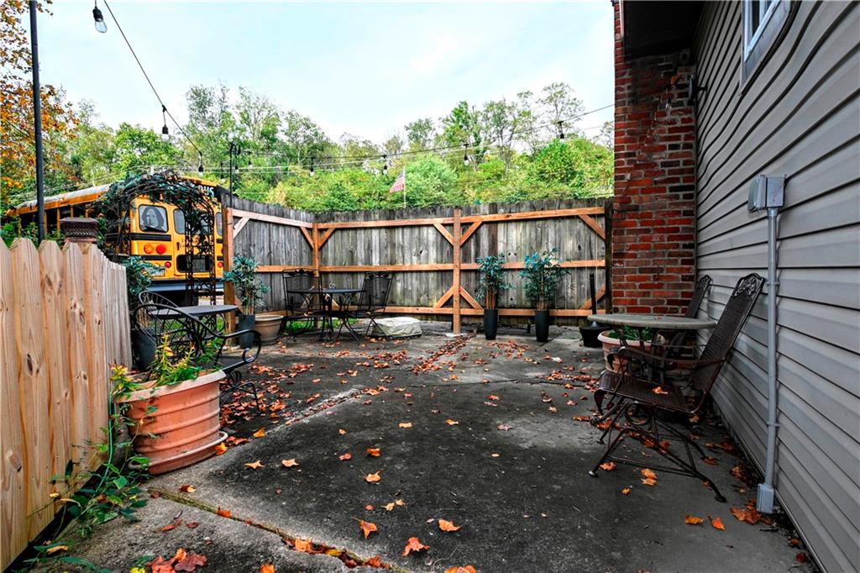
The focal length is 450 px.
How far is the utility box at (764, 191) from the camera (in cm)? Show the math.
Opposite edges: (748, 193), (784, 193)
Physical size ≈ 14.3 cm
Size in pixels = 784 - 748 = 36 px
Depth = focal length * physical size / size in pixels = 450 * 14.3 / 36 = 178.8 cm
